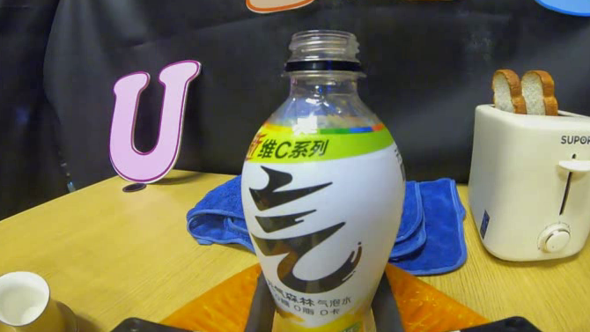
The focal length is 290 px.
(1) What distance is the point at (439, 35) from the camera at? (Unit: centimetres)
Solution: 33.7 centimeters.
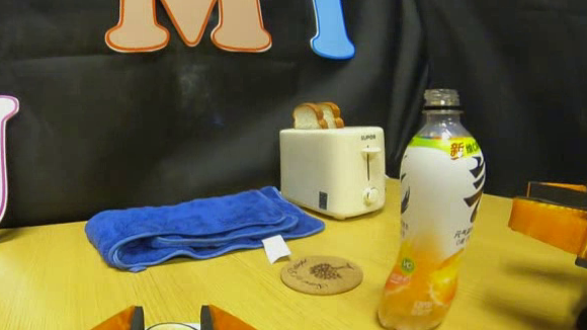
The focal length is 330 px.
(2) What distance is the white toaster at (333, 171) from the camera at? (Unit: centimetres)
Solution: 54.8 centimeters.
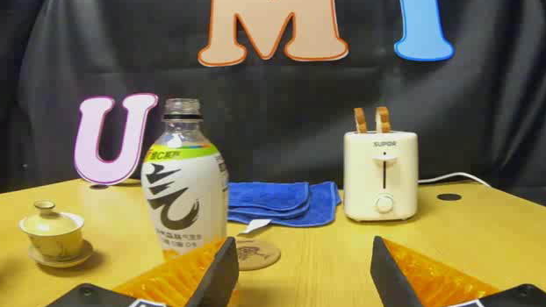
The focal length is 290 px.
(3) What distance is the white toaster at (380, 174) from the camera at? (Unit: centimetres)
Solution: 55.0 centimeters.
